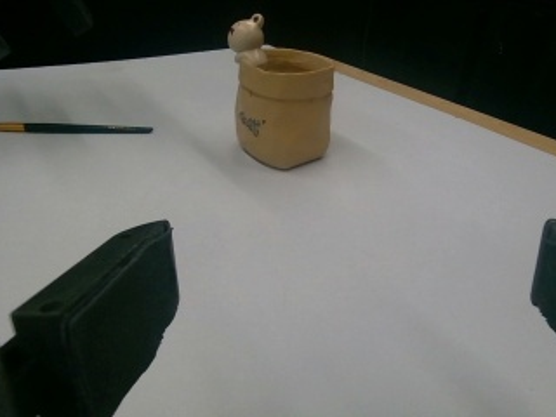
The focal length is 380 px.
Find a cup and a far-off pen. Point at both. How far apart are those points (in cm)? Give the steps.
Cup: at (285, 110), depth ≈ 27.9 cm
Far-off pen: at (68, 129), depth ≈ 34.1 cm
Gap across the image ≈ 20.3 cm
Depth gap = 34.1 − 27.9 = 6.2 cm
Distance = √(gap across the image² + depth gap²) = √(20.3² + 6.2²) = 21.2 cm
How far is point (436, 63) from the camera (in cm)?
148.7
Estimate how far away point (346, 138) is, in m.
0.37
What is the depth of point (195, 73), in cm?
50.9
